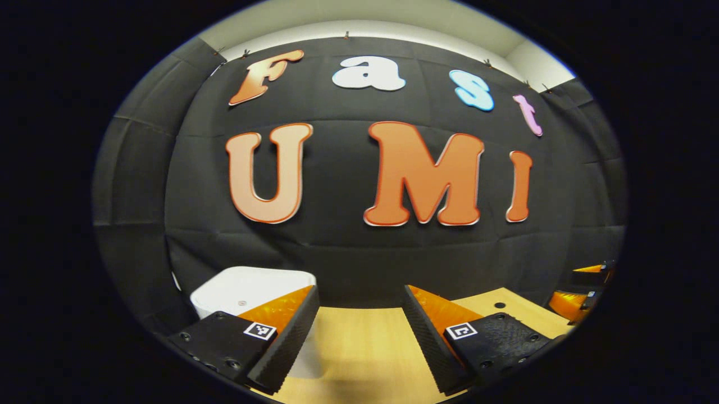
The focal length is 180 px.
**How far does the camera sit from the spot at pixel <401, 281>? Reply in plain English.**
Somewhere near 50.5 cm.

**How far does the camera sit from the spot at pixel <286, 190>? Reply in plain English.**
Somewhere near 46.3 cm.

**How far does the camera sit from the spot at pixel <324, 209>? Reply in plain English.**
Somewhere near 47.0 cm.

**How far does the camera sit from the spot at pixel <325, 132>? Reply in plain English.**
Somewhere near 43.7 cm.

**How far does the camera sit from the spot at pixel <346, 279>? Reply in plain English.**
Somewhere near 50.3 cm.

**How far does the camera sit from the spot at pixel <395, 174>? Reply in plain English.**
Somewhere near 44.7 cm.

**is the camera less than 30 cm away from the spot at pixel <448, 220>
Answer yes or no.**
no

